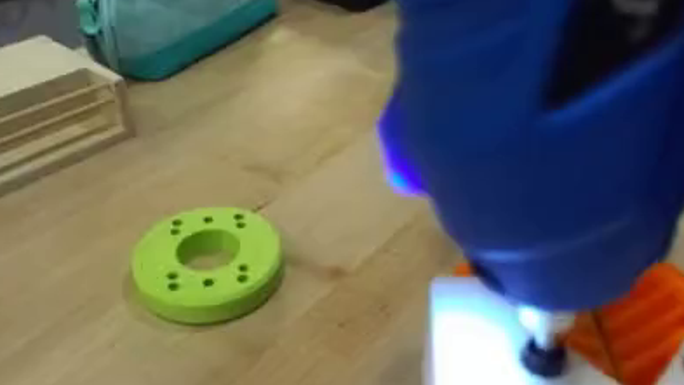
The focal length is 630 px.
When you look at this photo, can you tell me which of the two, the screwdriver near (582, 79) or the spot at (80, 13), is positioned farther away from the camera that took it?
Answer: spot at (80, 13)
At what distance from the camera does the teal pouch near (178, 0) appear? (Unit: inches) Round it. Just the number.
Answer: 24
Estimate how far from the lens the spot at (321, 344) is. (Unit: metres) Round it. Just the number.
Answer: 0.36
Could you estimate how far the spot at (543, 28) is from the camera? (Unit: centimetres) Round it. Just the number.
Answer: 8
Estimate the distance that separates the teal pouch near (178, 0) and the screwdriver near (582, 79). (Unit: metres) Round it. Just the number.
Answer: 0.59
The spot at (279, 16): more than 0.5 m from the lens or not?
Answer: yes
